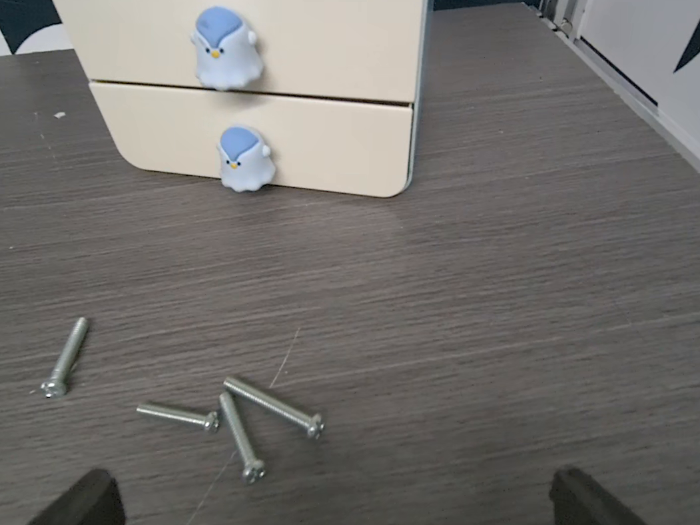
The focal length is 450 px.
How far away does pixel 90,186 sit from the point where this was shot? Around 26.1 centimeters.
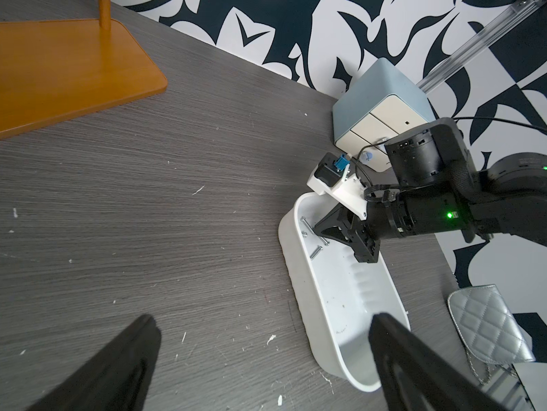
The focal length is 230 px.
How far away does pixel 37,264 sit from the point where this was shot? Around 20.6 centimeters.
